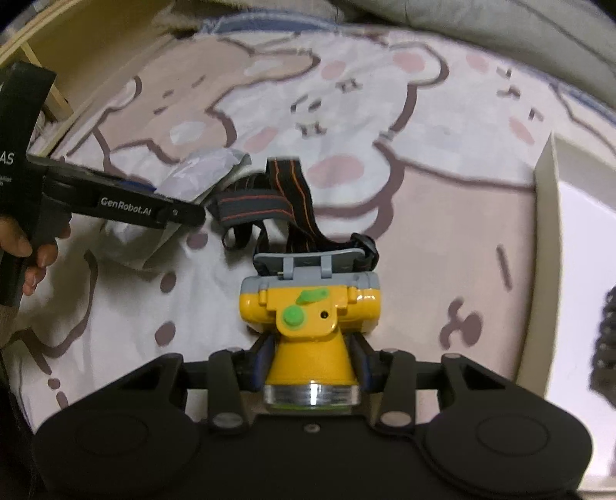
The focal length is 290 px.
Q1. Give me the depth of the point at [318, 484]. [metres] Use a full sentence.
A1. The point at [318, 484] has a depth from the camera of 0.040 m.

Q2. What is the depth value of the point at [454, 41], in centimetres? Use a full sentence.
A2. From where the picture was taken, the point at [454, 41] is about 30.0 cm away.

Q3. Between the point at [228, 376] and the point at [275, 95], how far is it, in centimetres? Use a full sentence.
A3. Between the point at [275, 95] and the point at [228, 376], the distance is 35.0 cm.

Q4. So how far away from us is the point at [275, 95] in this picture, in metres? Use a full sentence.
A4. Looking through the camera, the point at [275, 95] is about 0.319 m away.

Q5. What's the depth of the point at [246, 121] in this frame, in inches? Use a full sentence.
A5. From the viewpoint of this photo, the point at [246, 121] is 11.8 in away.

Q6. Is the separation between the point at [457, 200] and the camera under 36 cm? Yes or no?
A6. Yes

